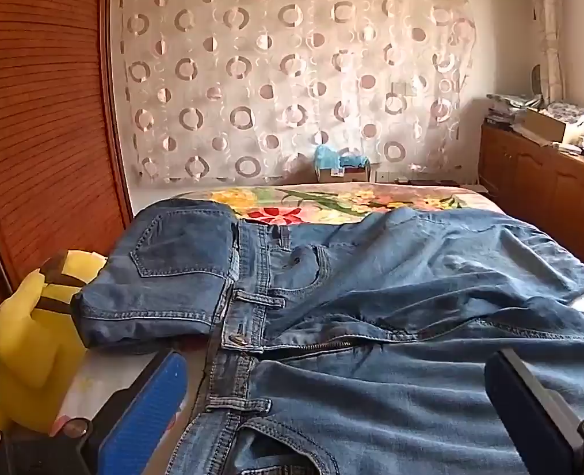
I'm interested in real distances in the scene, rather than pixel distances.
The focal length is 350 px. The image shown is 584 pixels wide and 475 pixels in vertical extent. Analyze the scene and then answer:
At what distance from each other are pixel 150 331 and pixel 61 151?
863mm

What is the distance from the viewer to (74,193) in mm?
952

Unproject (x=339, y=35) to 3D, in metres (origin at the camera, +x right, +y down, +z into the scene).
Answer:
(0.237, -1.162, 1.812)

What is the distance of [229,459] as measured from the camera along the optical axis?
20.8 cm

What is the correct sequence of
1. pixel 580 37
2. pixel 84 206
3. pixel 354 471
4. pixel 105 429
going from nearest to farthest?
pixel 105 429, pixel 354 471, pixel 84 206, pixel 580 37

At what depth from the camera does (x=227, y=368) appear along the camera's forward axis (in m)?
0.283

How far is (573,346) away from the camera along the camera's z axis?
24.9cm

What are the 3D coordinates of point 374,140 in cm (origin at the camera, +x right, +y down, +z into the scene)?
(48.4, -59.1, 206.5)

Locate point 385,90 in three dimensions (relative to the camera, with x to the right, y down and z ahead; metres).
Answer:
(0.527, -0.877, 1.938)

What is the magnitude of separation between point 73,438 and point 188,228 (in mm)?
397

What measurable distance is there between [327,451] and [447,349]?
14.6cm

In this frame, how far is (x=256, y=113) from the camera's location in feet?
6.552

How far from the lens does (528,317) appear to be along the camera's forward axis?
296 mm

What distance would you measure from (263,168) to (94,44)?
130.1cm

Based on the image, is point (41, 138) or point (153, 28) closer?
point (41, 138)

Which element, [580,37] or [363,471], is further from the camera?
[580,37]

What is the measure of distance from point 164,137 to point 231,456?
210.5cm

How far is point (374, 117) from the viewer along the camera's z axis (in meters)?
2.015

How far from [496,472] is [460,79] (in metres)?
2.232

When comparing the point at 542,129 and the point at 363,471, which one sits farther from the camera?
the point at 542,129

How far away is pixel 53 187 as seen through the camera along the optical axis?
840 mm

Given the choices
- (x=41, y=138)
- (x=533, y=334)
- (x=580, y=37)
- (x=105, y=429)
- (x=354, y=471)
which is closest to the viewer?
(x=105, y=429)

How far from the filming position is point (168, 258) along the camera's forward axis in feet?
1.302
